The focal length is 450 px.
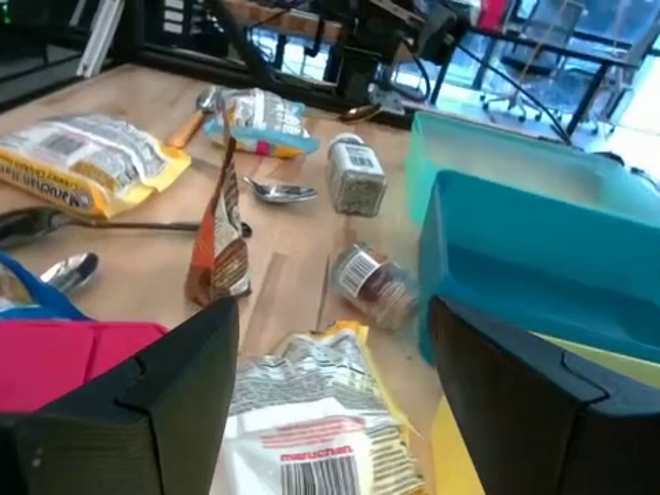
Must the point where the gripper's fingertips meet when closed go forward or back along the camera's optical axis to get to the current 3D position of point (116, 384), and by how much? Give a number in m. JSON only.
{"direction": "back", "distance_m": 0.046}

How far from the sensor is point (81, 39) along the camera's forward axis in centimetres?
68.3

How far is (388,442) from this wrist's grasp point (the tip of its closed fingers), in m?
0.111

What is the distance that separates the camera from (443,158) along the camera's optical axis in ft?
2.059

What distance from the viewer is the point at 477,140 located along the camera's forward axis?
629 millimetres

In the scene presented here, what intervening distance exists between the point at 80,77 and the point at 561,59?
370.2cm

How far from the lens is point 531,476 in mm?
70

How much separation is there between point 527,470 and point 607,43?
4002 millimetres

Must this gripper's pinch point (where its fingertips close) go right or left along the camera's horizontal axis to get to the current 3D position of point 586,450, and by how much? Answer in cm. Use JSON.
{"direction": "right", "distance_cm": 3.0}

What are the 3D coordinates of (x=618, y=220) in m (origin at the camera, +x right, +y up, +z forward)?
(0.251, 0.024, 0.406)

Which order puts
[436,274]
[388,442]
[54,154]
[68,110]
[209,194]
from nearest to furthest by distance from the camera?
[388,442] < [436,274] < [54,154] < [209,194] < [68,110]

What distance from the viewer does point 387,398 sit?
235 mm

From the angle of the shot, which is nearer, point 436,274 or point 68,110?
point 436,274

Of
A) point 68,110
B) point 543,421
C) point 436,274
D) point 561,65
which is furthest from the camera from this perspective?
point 561,65

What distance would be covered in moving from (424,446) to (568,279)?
26.5cm

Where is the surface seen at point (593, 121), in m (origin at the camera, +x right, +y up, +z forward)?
(2.003, 0.961, 3.525)

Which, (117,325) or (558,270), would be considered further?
(558,270)

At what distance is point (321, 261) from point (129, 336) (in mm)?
217

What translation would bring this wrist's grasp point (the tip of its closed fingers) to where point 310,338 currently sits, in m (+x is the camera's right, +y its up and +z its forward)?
(-0.014, -0.028, 0.117)

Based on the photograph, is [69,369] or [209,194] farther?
[209,194]

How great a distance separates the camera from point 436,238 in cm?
31.0

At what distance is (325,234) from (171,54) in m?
0.502

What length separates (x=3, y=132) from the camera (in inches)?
16.13

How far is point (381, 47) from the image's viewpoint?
0.651m

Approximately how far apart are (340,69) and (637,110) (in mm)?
3599

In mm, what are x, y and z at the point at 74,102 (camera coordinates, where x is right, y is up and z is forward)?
(-304, 173, 511)

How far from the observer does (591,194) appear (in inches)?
23.20
